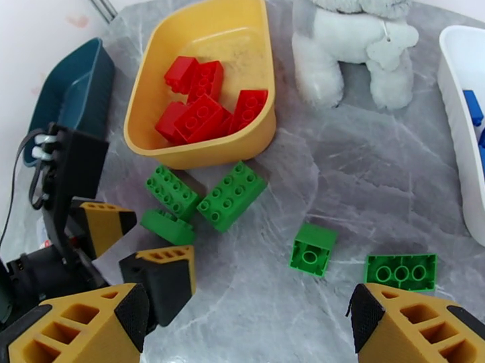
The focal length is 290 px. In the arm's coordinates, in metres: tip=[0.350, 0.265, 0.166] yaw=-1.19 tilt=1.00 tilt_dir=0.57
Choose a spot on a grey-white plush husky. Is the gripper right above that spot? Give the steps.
Grey-white plush husky: at (347, 29)
Spot straight below the gripper: (299, 298)
Offset right in the image ≈ 0.073 m
Offset up in the image ≈ 0.200 m
Image right, in the arm's axes = (cos(yaw), sin(yaw)) = (cos(-1.19), sin(-1.19)) = (0.372, -0.928)
Image up, in the arm's axes = (-sin(yaw), cos(yaw)) = (0.928, 0.372)
Move = offset right * image right + offset up * image up = 0.073 * (0.372, -0.928) + 0.200 * (0.928, 0.372) = (0.213, 0.007) m
Goal = tip + move = (0.350, 0.265) + (0.213, 0.007) = (0.563, 0.272) m
Distance to move = sqrt(0.213^2 + 0.007^2) = 0.213 m
Lined up (within 0.02 m)? 0.213 >= 0.02, so no
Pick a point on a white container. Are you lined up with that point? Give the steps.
White container: at (456, 90)
Spot straight below the gripper: (299, 298)
Offset right in the image ≈ 0.170 m
Offset up in the image ≈ 0.147 m
Image right, in the arm's axes = (cos(yaw), sin(yaw)) = (cos(-1.19), sin(-1.19)) = (0.372, -0.928)
Image up, in the arm's axes = (-sin(yaw), cos(yaw)) = (0.928, 0.372)
Move = offset right * image right + offset up * image up = 0.170 * (0.372, -0.928) + 0.147 * (0.928, 0.372) = (0.200, -0.103) m
Goal = tip + move = (0.350, 0.265) + (0.200, -0.103) = (0.550, 0.162) m
Distance to move = sqrt(0.200^2 + (-0.103)^2) = 0.225 m
Lined up (within 0.02 m)? 0.225 >= 0.02, so no
